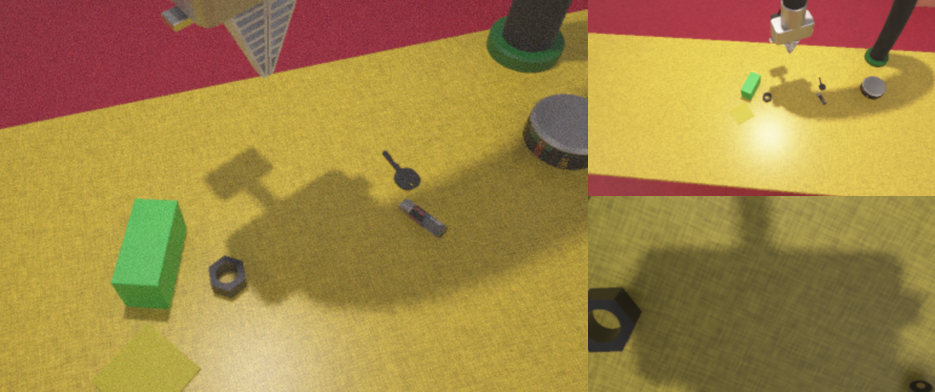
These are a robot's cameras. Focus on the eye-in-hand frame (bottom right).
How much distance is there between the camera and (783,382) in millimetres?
289

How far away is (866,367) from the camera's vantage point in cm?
28.5

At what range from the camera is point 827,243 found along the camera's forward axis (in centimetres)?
25.3

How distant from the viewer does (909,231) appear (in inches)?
9.85

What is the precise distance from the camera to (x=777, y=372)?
0.937 ft

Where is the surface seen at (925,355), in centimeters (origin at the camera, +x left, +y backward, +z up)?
(-9.9, -28.2, -3.7)

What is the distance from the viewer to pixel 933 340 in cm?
27.8

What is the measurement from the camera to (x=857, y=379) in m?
0.29

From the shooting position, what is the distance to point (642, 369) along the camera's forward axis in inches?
11.17

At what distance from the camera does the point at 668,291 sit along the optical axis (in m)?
0.26
